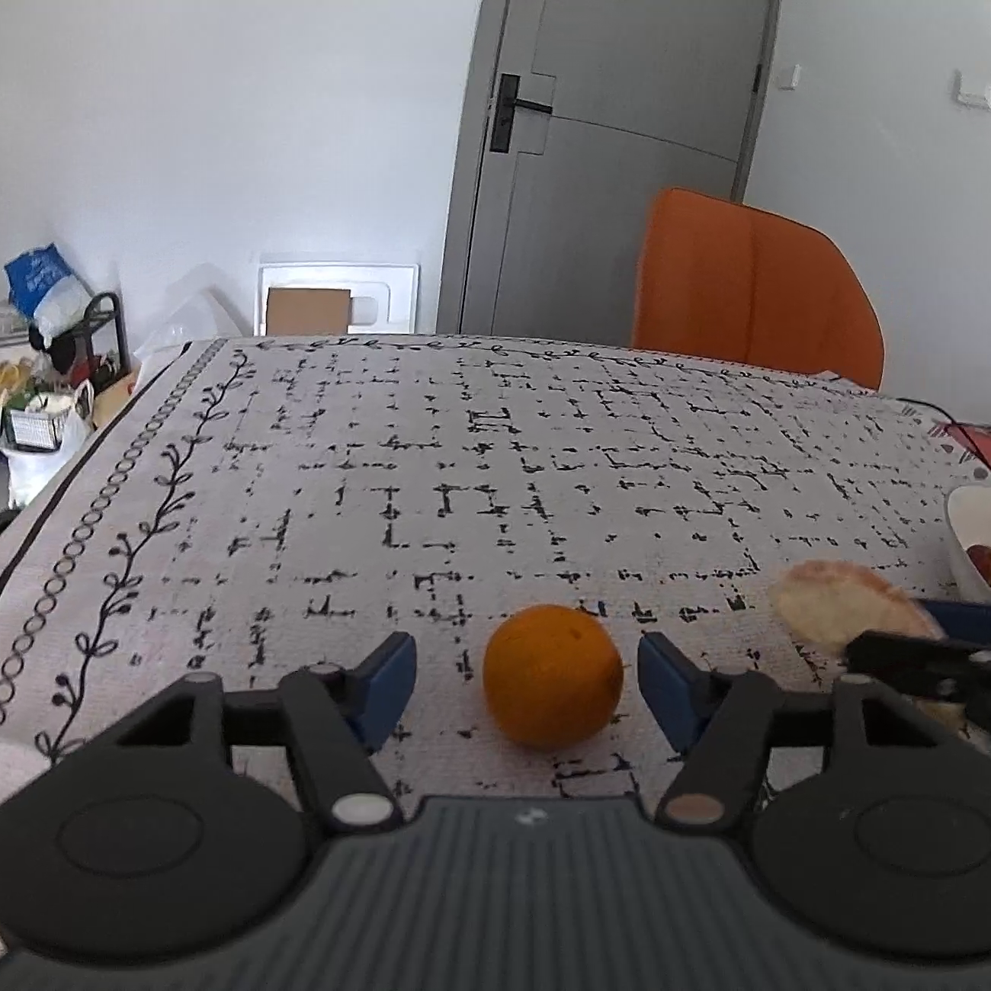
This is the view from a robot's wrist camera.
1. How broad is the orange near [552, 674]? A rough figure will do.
0.04 meters
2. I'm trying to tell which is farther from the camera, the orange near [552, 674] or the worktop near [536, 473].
The worktop
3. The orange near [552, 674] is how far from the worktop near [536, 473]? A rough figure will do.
0.15 meters
